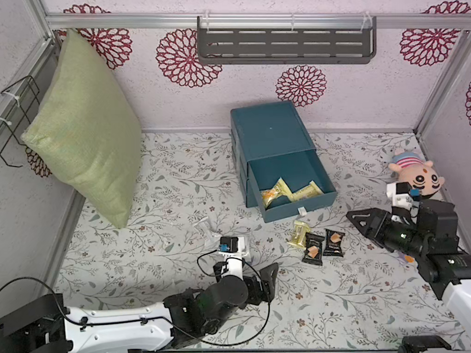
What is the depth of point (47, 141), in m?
0.730
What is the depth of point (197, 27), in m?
0.919
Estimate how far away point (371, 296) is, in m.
0.870
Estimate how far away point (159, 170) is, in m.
1.134
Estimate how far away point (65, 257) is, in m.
0.951
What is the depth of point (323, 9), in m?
0.955
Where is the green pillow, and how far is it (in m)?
(98, 151), 0.865 m
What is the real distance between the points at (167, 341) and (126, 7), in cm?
83.3
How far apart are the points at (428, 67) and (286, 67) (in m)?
0.454
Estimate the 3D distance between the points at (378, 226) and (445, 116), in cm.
67.3
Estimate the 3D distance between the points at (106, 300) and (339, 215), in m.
0.679
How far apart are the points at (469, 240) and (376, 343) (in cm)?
46.7
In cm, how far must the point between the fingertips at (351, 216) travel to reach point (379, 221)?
10.9
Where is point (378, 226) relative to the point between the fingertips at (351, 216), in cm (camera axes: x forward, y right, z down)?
-10.8, 2.1, 0.4
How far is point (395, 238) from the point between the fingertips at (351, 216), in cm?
12.9
